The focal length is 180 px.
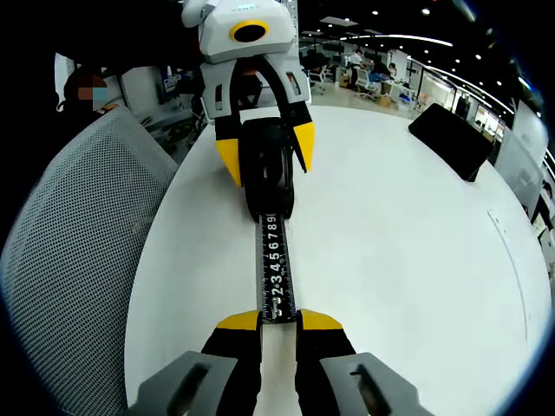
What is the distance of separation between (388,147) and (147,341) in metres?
0.430

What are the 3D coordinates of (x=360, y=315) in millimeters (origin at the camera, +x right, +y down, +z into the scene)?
(62, 74, 119)

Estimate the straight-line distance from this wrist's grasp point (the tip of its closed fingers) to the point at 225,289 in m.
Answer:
0.050

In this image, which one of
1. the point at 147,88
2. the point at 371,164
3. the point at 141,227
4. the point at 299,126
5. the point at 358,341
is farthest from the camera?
the point at 147,88

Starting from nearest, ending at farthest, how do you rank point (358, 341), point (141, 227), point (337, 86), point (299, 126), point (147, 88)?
1. point (358, 341)
2. point (299, 126)
3. point (141, 227)
4. point (147, 88)
5. point (337, 86)

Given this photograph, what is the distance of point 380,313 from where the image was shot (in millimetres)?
118

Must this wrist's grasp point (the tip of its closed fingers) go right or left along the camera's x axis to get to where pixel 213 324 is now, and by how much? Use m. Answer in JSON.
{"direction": "left", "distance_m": 0.056}

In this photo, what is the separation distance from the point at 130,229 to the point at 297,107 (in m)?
0.242

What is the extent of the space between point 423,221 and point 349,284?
0.128m

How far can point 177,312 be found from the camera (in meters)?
0.123

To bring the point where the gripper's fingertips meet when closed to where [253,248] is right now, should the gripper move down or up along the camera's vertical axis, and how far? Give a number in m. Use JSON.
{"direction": "up", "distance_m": 0.036}

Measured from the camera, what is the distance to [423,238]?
0.511 feet

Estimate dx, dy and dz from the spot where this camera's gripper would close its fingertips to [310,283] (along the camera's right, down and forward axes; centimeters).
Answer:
(2.0, -1.0, 1.4)

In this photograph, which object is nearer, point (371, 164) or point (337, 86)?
point (371, 164)

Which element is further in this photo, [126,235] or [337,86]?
[337,86]

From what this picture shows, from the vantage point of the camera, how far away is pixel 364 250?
15.4 centimetres

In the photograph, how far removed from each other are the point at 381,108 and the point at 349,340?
12.527 ft

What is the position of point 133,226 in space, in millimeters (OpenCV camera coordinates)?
(-190, 9, 184)

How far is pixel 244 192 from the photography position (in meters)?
0.208

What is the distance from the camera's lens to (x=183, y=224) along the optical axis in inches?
7.14

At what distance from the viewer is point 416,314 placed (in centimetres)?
11.1

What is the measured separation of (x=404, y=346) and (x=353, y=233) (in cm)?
11.7

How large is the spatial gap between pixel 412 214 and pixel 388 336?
0.141 metres

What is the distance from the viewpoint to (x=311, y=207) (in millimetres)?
189

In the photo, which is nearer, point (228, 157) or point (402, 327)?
point (402, 327)

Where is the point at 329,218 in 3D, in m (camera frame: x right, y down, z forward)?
(0.049, -0.001, 0.178)

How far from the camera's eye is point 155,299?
12.8cm
